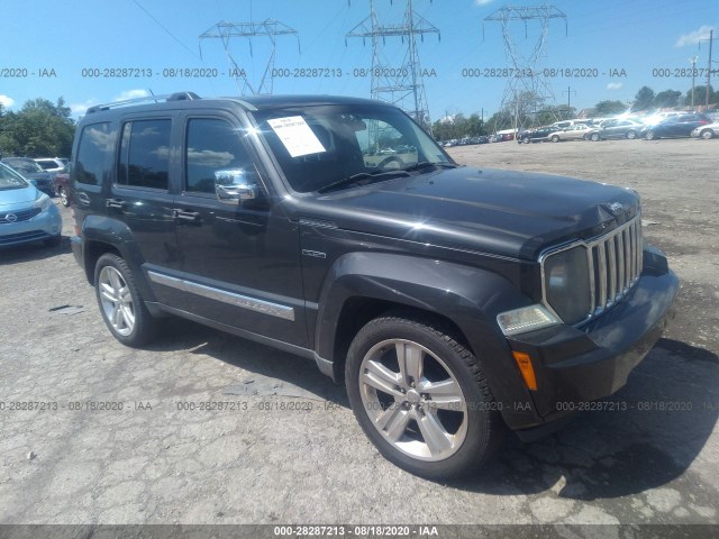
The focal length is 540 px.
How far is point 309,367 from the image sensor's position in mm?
4234

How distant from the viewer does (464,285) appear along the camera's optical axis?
2455mm

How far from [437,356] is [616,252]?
115cm

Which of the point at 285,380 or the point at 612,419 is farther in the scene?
the point at 285,380

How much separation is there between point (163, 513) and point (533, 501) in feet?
6.00

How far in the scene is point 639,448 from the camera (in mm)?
2930

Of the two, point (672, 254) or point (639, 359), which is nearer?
point (639, 359)

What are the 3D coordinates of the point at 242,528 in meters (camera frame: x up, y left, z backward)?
(-1.24, 0.56, -2.59)

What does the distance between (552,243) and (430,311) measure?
0.64 m

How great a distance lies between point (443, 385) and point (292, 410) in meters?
1.33

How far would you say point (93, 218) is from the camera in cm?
477

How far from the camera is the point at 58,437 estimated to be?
11.5 ft

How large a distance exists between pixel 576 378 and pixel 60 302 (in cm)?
615

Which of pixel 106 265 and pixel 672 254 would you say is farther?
pixel 672 254

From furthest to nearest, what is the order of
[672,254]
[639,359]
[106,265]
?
[672,254] > [106,265] > [639,359]

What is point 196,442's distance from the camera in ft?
10.9

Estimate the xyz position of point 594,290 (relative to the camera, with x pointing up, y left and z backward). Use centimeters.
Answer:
(-10, -116, -268)

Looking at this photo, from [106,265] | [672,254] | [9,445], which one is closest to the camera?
[9,445]

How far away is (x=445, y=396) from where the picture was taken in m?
2.68

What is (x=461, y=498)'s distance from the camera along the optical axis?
268 centimetres

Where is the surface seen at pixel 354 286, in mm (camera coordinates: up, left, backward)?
(-91, 26, -2820)

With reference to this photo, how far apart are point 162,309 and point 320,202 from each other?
1995mm

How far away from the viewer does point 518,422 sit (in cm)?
247
